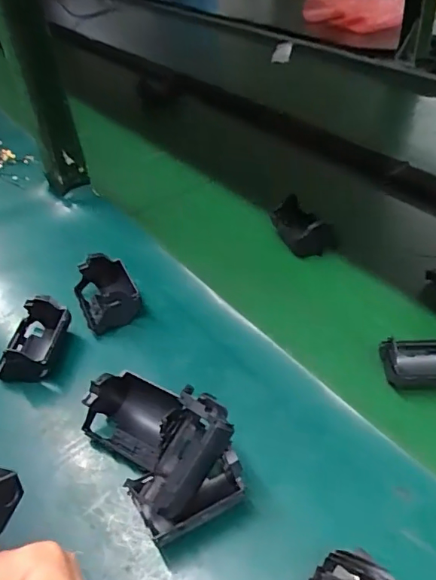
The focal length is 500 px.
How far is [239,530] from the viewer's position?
315mm

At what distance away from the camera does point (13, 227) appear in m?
0.609

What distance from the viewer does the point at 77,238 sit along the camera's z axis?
0.579 m

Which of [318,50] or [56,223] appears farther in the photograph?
[318,50]

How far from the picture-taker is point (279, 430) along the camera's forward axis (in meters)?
0.363

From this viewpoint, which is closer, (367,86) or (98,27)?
(367,86)

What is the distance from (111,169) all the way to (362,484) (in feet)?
1.987

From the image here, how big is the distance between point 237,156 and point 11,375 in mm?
513

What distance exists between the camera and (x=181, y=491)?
0.987ft

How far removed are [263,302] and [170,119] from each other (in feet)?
1.661

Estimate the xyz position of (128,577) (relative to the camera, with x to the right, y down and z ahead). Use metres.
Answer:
(-0.055, 0.177, 0.303)

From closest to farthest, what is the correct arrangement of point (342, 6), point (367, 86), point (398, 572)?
point (398, 572)
point (367, 86)
point (342, 6)

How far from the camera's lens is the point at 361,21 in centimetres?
118.9

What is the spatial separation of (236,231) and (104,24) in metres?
1.162

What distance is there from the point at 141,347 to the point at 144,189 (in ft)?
1.115

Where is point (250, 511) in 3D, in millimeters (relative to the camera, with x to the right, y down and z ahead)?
(21, 145, 321)

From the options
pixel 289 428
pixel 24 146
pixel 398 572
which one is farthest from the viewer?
pixel 24 146

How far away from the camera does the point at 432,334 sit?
0.433 meters

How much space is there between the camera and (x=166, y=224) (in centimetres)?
65.4

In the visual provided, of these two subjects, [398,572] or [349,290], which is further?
[349,290]

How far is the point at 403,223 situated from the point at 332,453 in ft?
1.176

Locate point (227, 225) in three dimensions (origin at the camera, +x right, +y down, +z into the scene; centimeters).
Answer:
(1.1, -7.9, 61.4)

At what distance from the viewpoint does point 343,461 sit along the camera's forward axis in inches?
13.29
